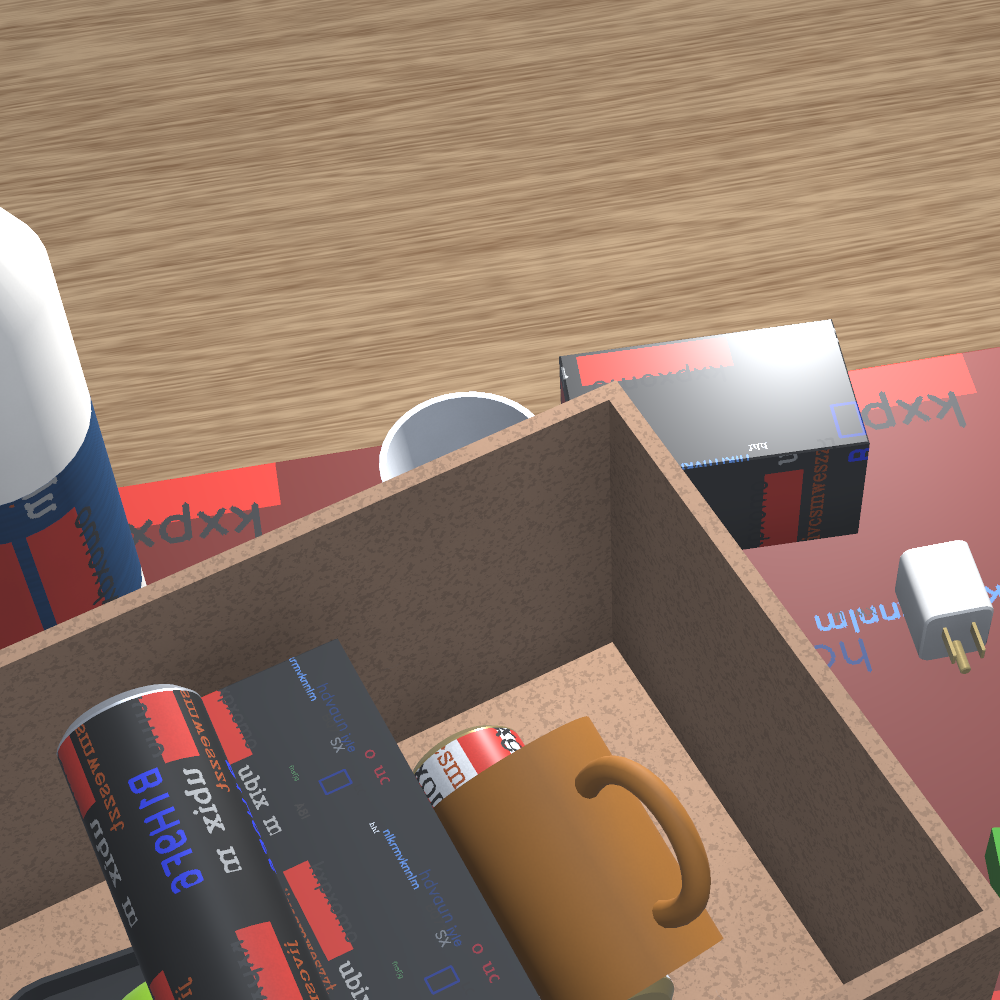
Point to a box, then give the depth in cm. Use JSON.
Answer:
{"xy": [749, 424], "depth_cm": 98.7}

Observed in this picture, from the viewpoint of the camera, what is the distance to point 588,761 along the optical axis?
2.639 ft

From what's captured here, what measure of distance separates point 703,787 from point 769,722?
112 mm

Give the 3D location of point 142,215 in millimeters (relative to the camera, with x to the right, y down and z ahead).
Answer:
(-338, -269, 2149)

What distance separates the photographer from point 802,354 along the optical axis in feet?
3.312

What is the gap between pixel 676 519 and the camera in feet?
2.791

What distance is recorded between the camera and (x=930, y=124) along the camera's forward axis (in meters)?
2.173

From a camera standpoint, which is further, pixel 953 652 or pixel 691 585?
pixel 953 652

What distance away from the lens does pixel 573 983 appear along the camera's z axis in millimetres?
786

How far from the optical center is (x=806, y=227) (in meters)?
2.099

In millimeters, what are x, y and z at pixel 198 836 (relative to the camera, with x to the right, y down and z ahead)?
(-99, 110, 745)

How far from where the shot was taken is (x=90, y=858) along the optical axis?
92.2cm

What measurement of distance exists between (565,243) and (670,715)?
1185 mm

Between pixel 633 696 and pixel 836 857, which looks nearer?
pixel 836 857

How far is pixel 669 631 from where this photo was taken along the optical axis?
91.6 cm

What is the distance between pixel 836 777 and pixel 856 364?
122.7cm

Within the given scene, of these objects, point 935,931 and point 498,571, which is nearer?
point 935,931

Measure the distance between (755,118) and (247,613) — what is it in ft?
4.721

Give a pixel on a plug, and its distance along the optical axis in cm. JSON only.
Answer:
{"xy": [944, 602], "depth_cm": 96.6}
